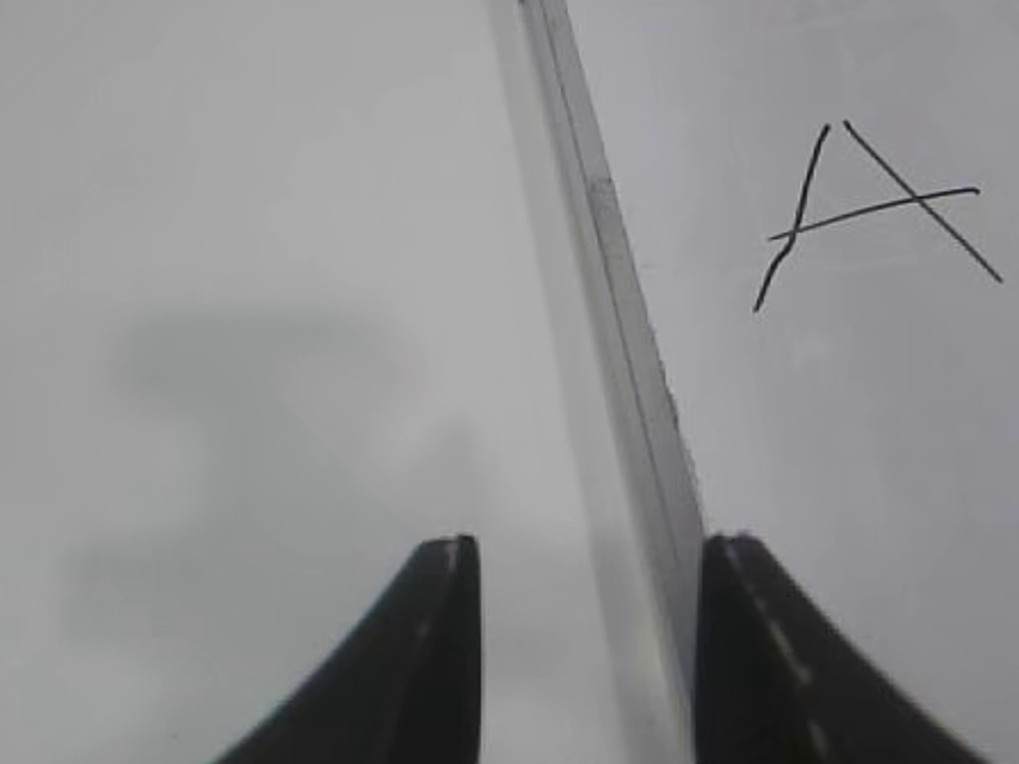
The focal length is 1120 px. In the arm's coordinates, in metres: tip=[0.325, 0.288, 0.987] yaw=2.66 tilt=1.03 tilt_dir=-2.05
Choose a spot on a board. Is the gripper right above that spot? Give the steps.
Board: pixel (842, 429)
Where the gripper would land: below the image
Offset right in the image ≈ 0.083 m
Offset up in the image ≈ 0.150 m
Image right, in the arm's axes = (cos(yaw), sin(yaw)) = (cos(2.66), sin(2.66)) = (-0.886, 0.463)
Image up, in the arm's axes = (-sin(yaw), cos(yaw)) = (-0.463, -0.886)
Move = offset right × image right + offset up × image up = 0.083 × (-0.886, 0.463) + 0.150 × (-0.463, -0.886) = (-0.143, -0.094) m
Goal = tip + move = (0.325, 0.288) + (-0.143, -0.094) = (0.182, 0.194) m
Length of the move = √((-0.143)² + (-0.094)²) = 0.171 m
Lined up (within 0.02 m)? 0.171 ≥ 0.02, so no
